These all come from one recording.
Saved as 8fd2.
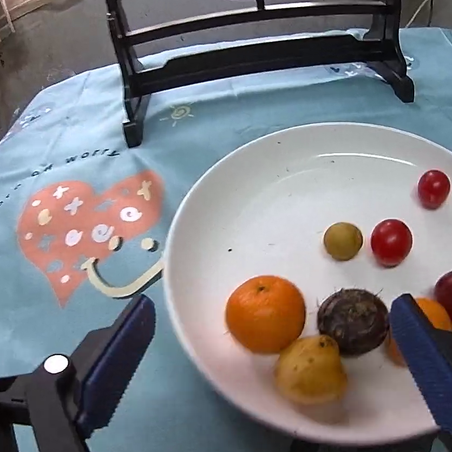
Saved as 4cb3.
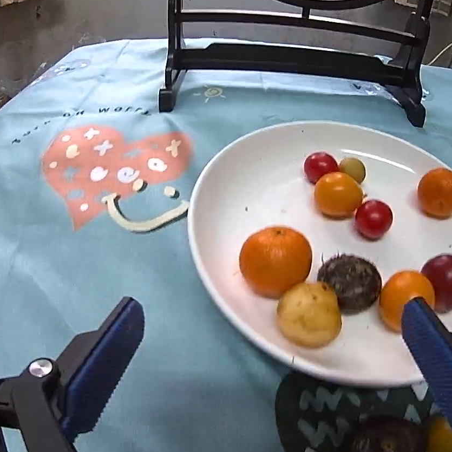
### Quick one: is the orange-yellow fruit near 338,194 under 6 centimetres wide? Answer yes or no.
yes

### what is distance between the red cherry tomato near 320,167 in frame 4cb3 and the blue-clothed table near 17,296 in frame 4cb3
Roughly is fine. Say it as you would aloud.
twenty-seven centimetres

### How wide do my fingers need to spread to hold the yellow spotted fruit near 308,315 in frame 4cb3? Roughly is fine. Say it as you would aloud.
four centimetres

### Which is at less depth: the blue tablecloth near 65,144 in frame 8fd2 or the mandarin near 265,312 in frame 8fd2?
the mandarin

